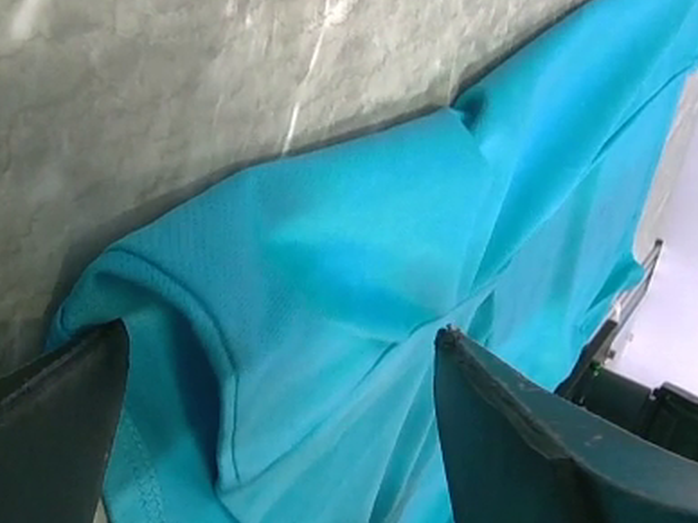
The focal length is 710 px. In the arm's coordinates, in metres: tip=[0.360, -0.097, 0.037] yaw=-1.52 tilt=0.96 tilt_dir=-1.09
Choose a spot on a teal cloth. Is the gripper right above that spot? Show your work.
Teal cloth: pixel (283, 302)
Where the gripper would land: (212, 309)
Gap right in the image ≈ 0.024 m
Gap up in the image ≈ -0.010 m
Image right, in the arm's axes = (cos(yaw), sin(yaw)) = (cos(-1.52), sin(-1.52)) = (0.051, -0.999)
Image up, in the arm's axes = (-sin(yaw), cos(yaw)) = (0.999, 0.051)
Move = gap right × image right + gap up × image up = 0.024 × (0.051, -0.999) + (-0.010) × (0.999, 0.051) = (-0.009, -0.024) m
Target = tip + move = (0.360, -0.097) + (-0.009, -0.024) = (0.351, -0.121) m
Distance to move = √((-0.009)² + (-0.024)²) = 0.026 m
Lined up (within 0.02 m)? 0.026 ≥ 0.02, so no
